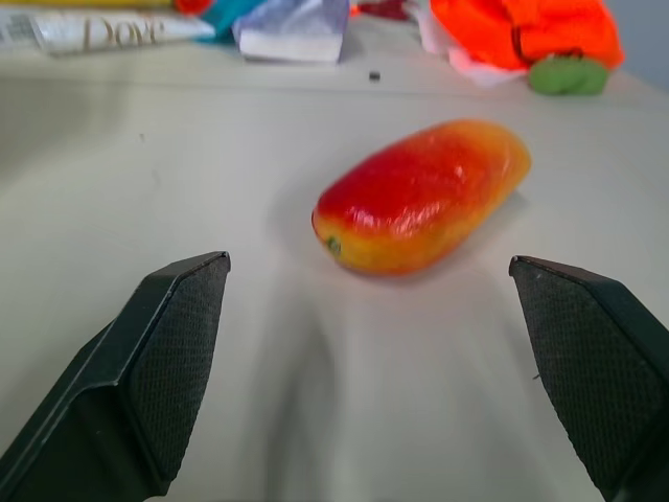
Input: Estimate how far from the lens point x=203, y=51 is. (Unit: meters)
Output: 0.404
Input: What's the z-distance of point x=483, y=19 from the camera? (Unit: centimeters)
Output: 37.5
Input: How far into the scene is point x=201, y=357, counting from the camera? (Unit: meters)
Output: 0.082
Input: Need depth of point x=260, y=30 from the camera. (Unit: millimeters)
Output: 358
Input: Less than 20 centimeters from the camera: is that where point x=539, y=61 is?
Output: no
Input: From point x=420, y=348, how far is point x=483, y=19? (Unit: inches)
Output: 13.8
